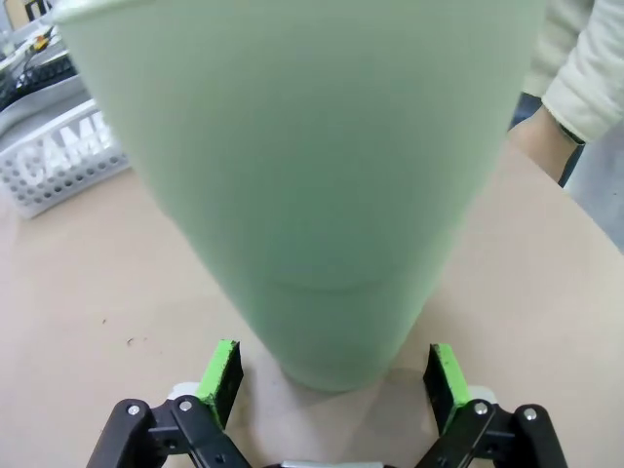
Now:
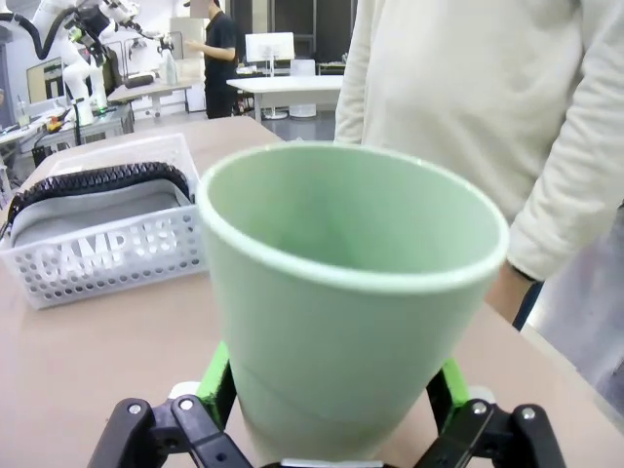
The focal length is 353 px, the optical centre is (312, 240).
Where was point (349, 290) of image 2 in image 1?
moved
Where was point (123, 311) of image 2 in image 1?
[117, 196]
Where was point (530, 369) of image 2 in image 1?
[582, 235]
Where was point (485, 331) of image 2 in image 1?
[529, 189]
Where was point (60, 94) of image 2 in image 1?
[43, 12]
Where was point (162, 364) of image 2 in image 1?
[161, 246]
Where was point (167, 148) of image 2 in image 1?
hidden
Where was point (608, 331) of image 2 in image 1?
out of view
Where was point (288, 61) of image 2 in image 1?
out of view
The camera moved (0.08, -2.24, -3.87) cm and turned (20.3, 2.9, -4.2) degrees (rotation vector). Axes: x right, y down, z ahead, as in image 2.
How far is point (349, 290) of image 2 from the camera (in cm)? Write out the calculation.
Match in image 1: it moved, so can't triangulate
Depth by eye ≈ 5.8 cm
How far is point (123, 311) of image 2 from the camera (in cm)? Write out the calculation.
Match in image 1: (117, 196)
Lens distortion: too large to triangulate
Depth by eye ≈ 27.9 cm
